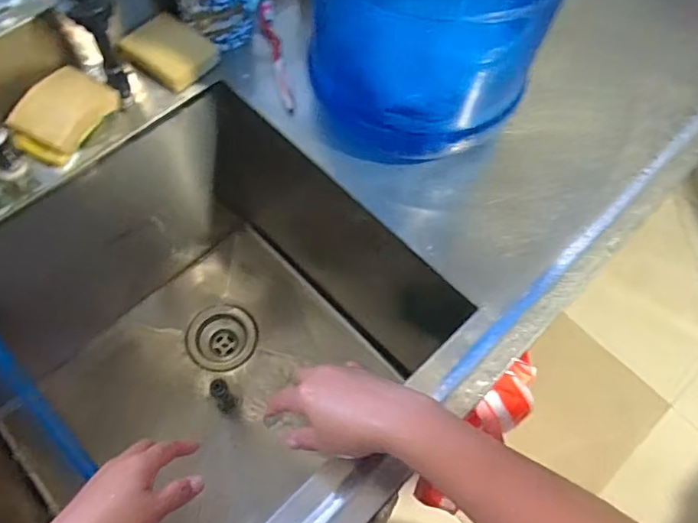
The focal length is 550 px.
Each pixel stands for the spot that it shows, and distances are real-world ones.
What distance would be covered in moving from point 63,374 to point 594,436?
138.7 centimetres

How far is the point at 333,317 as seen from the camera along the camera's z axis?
92.2cm

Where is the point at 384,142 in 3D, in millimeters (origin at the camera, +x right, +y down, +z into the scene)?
(39, -133, 612)

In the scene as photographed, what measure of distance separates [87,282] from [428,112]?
56.6 cm

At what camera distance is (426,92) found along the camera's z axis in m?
0.578

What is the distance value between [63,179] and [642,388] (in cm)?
144.2

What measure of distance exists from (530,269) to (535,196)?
0.116 m

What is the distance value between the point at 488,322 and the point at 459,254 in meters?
0.089

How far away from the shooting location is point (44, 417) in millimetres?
647

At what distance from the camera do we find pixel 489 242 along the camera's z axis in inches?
24.57

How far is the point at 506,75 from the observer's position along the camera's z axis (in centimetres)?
56.8

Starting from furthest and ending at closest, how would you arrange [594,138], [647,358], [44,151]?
[647,358], [594,138], [44,151]

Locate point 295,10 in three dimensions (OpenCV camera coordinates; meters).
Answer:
(-0.076, -0.350, 0.758)

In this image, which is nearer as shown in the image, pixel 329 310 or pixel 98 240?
pixel 98 240

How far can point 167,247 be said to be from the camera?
0.915 meters

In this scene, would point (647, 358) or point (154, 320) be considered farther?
point (647, 358)

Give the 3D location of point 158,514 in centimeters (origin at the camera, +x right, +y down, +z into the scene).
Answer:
(-14.3, 19.0, 39.9)

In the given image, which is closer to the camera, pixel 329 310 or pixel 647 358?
pixel 329 310

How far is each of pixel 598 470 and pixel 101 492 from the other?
1500 millimetres

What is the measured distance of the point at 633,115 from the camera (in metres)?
0.735

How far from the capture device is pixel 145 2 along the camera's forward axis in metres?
0.669

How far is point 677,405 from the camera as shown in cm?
141.8

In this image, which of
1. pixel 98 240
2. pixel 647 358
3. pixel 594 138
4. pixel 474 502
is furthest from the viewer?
pixel 647 358
